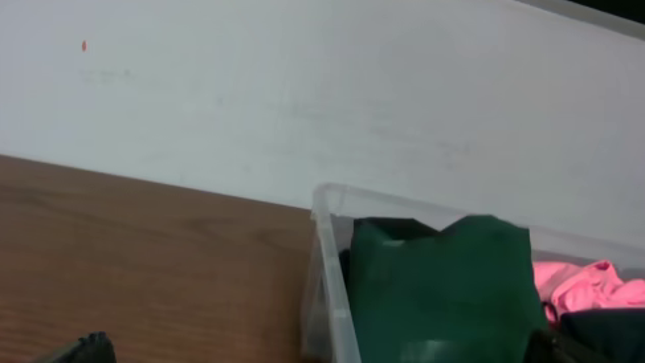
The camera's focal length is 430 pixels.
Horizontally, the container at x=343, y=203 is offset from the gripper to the right.
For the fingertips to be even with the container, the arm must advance 11.7 inches.
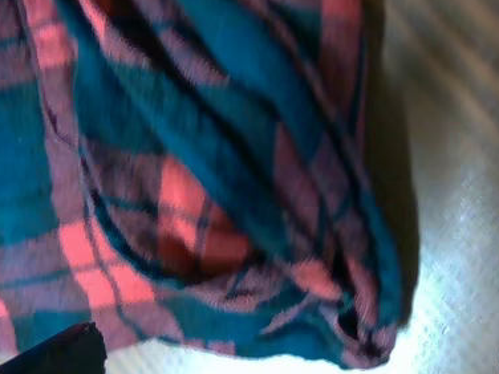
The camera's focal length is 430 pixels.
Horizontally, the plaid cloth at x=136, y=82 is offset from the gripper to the left.
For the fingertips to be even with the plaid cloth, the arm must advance 1.6 inches.
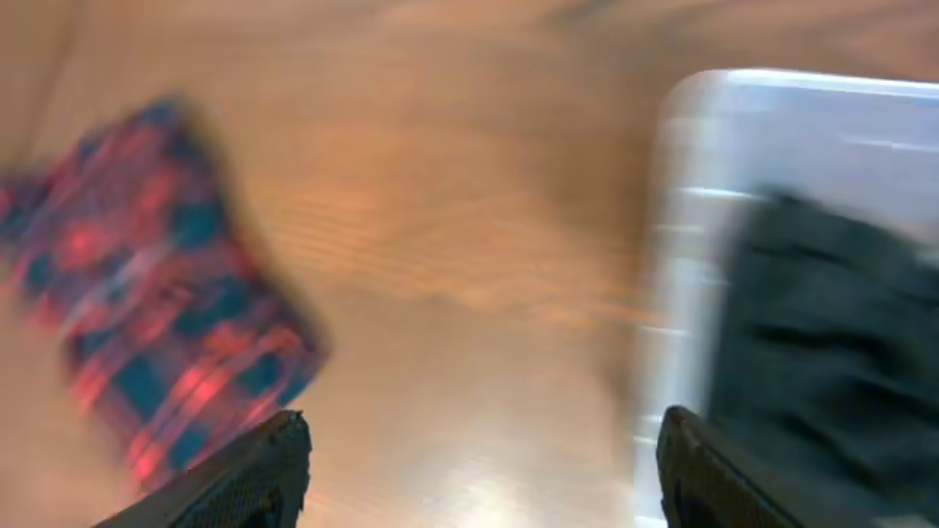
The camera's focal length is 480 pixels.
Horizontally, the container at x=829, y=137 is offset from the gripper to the right.
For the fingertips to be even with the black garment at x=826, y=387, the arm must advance 6.3 inches.
